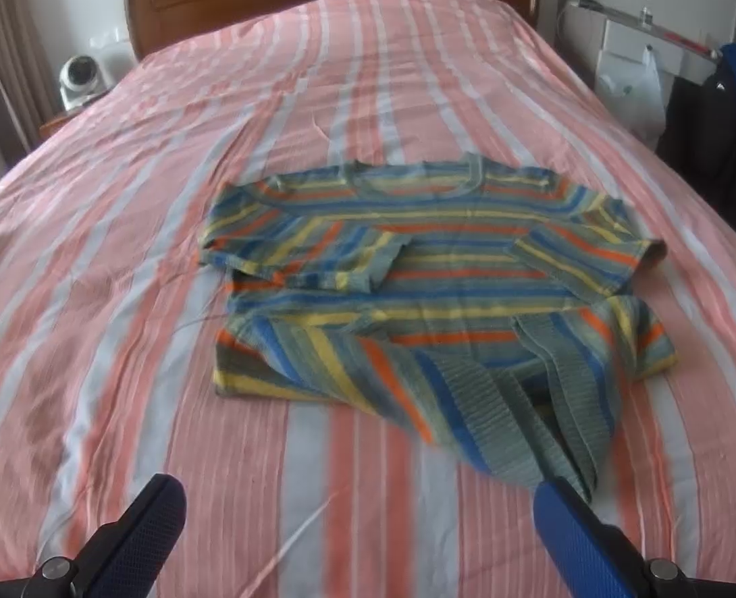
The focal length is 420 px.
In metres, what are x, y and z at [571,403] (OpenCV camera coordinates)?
(0.131, 0.063, 0.238)

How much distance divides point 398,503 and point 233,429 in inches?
4.66

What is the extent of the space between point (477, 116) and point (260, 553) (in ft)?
2.364

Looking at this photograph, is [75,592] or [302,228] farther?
[302,228]

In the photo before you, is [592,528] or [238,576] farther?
[238,576]

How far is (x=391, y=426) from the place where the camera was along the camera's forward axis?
0.256 m

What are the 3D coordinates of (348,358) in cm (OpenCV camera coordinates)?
(-1.2, 3.4, 24.0)

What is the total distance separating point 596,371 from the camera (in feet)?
0.818

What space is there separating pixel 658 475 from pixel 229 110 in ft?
2.921

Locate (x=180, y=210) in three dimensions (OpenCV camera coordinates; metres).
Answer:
(-0.224, -0.113, 0.462)

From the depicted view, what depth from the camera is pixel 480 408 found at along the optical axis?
22.7 centimetres

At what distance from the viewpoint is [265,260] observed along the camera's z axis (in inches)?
14.50

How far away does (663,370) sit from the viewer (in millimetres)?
279

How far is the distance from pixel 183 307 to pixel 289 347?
0.151 m

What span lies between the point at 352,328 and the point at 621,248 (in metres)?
0.284

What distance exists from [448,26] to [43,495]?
161.4cm

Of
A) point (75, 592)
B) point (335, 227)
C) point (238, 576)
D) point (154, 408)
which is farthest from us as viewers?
point (335, 227)

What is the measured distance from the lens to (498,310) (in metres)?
0.323

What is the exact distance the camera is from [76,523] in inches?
8.05

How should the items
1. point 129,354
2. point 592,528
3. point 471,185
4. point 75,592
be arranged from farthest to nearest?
point 471,185 → point 129,354 → point 592,528 → point 75,592

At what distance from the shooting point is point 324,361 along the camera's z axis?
0.242 metres

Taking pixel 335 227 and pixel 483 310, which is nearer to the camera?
pixel 483 310

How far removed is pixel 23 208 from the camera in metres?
0.563
